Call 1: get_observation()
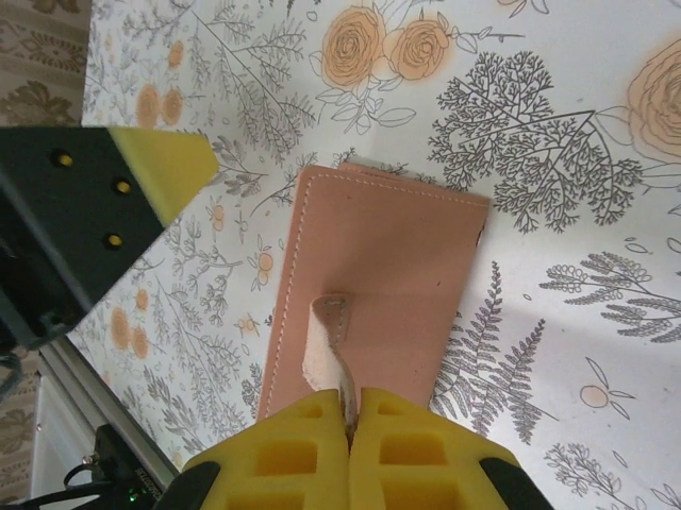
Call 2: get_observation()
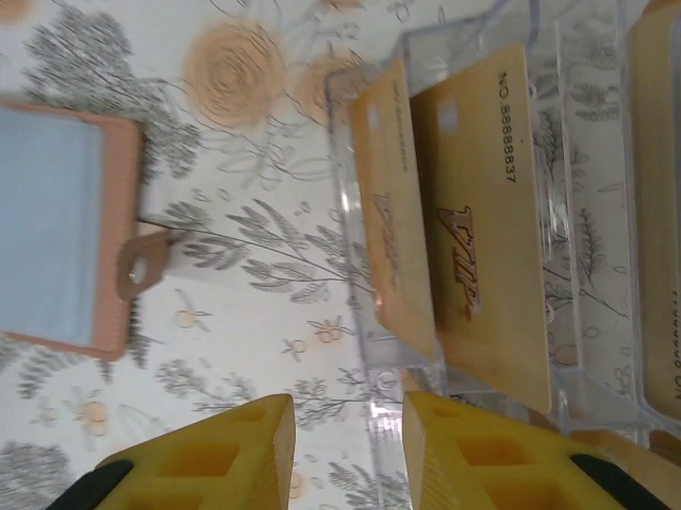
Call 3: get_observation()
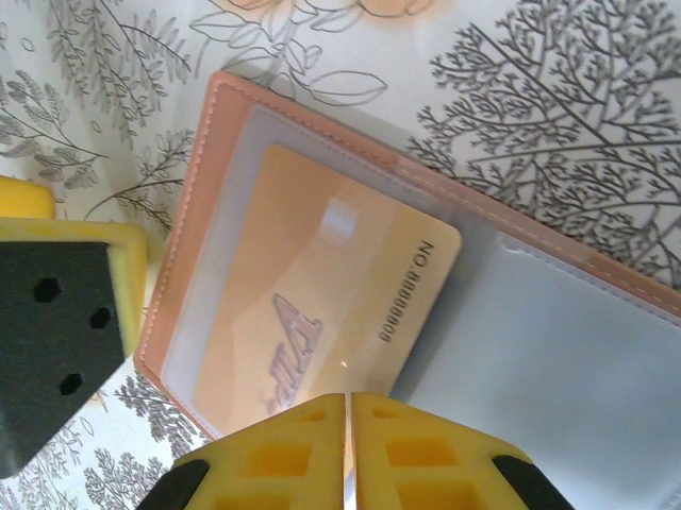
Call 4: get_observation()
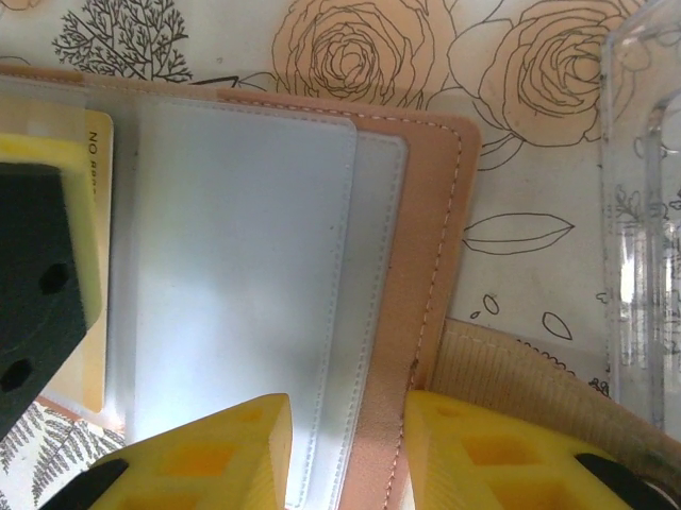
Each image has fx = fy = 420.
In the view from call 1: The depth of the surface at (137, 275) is 36.3 centimetres.
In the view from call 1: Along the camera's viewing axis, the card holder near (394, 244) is 14.7 centimetres out.
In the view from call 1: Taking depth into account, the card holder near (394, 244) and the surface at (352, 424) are 8.2 centimetres apart.
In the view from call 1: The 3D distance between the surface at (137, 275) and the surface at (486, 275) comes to 30.8 centimetres.
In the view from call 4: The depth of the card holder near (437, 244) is 8.6 centimetres.
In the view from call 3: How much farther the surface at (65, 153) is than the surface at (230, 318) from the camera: 2.7 centimetres.
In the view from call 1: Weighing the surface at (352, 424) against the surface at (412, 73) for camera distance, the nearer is the surface at (352, 424).
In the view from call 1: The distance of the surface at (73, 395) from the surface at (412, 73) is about 50.7 centimetres.
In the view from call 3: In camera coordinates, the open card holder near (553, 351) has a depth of 8.7 centimetres.
